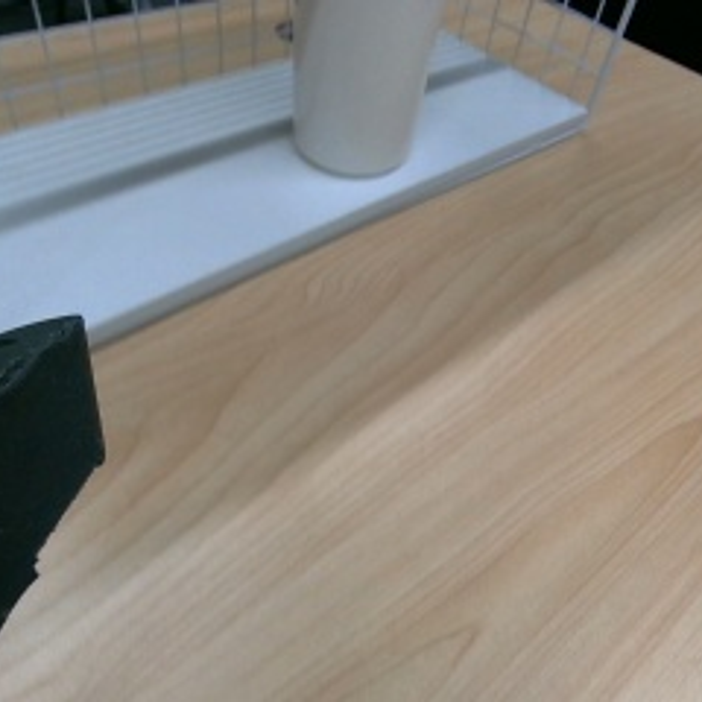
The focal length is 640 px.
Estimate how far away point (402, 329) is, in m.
0.29
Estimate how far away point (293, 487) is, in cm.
22.7
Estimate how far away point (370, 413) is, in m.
0.25
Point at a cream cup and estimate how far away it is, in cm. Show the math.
Pixel: (361, 80)
Endpoints: (293, 89), (425, 89)
Size in the image = 425 - 293 = 132 px
Physical size: about 6.5 cm
Depth = focal length * physical size / size in the image = 640 * 6.5 / 132 = 31.5 cm
